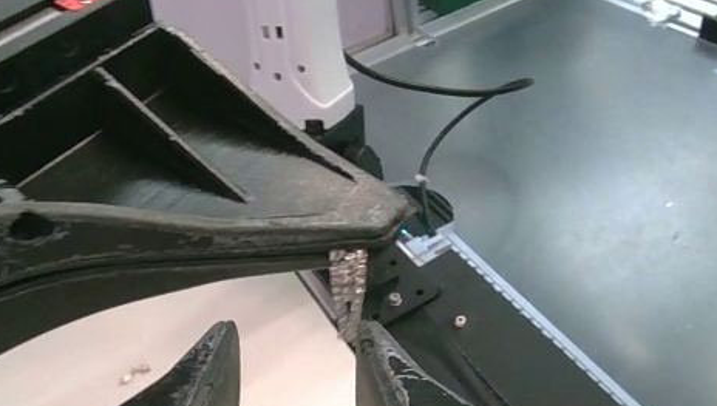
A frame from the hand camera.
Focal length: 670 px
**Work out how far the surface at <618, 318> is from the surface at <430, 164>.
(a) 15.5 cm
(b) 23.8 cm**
(b) 23.8 cm

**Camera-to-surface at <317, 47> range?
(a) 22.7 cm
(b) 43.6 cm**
(b) 43.6 cm

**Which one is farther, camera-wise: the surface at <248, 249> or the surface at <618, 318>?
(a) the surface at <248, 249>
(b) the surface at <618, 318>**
(b) the surface at <618, 318>

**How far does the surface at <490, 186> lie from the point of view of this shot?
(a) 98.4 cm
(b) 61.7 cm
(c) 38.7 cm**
(b) 61.7 cm

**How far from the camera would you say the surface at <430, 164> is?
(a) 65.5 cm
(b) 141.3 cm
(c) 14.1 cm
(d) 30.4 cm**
(a) 65.5 cm

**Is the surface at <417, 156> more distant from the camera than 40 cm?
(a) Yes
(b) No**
(a) Yes

